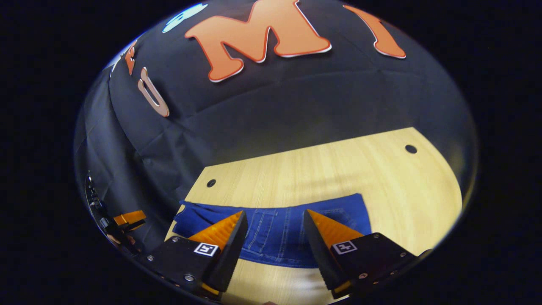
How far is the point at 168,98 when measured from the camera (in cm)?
35.4

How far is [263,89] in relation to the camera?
0.34 metres

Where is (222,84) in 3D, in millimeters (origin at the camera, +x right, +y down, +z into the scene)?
(-144, -237, 325)

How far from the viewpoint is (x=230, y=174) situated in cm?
58.7

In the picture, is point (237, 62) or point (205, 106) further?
point (205, 106)

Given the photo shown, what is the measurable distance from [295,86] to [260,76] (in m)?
0.10

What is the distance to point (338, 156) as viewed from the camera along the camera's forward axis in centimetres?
44.9

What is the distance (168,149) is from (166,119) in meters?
0.22

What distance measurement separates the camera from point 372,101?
315mm

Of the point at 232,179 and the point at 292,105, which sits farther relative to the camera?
the point at 232,179

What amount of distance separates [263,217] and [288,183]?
0.493 ft

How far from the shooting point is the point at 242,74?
300mm

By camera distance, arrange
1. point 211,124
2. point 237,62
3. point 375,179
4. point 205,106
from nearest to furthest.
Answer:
point 237,62
point 375,179
point 205,106
point 211,124

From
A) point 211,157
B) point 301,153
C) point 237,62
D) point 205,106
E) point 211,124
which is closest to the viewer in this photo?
point 237,62

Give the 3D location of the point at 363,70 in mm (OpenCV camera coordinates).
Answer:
(262, -278, 239)

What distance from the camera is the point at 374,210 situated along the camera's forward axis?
23.3 centimetres

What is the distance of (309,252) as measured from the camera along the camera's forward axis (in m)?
0.21

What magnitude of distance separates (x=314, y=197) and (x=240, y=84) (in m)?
0.41

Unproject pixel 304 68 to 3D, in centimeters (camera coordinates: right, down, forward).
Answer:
(8.4, -25.8, 27.5)

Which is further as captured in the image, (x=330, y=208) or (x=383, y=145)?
(x=383, y=145)

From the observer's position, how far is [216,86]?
1.080 feet

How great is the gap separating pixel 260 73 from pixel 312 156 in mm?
374

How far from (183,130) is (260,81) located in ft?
1.32
